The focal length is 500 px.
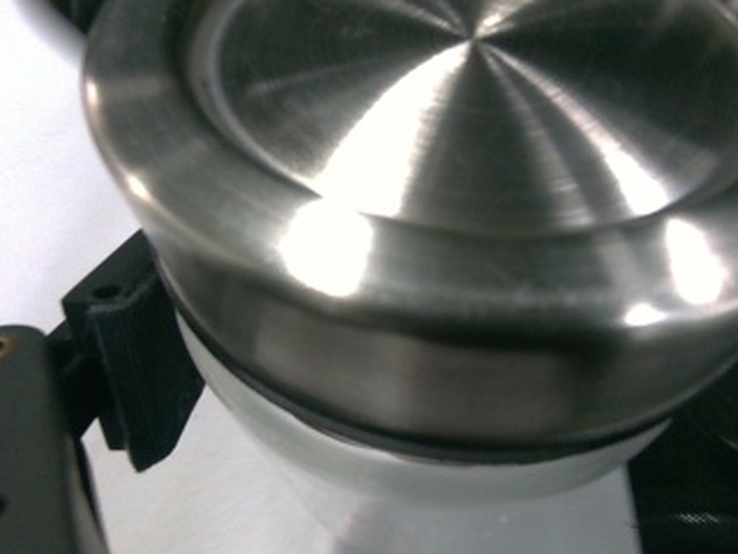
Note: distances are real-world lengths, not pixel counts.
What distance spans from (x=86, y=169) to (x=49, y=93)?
8.3 cm

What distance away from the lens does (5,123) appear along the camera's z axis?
305 millimetres

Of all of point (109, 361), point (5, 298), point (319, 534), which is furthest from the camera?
point (5, 298)

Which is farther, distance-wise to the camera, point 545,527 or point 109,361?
point 545,527

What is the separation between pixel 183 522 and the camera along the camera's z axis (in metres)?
0.178

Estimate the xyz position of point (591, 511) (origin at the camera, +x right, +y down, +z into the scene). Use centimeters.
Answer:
(8.4, 8.9, 18.4)

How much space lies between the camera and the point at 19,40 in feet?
1.182

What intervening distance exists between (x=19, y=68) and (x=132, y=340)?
1.179ft

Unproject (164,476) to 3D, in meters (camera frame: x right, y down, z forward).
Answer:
(-0.075, 0.073, 0.187)

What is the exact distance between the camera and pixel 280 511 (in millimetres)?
181

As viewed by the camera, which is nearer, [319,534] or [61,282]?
[319,534]

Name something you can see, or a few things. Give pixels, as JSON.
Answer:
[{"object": "brushed steel lid", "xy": [483, 139]}]

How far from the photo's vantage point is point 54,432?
5.9 cm

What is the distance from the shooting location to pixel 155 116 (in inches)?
2.45

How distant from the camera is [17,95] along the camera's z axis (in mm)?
321

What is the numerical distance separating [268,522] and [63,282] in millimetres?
147

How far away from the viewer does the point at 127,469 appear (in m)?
0.189
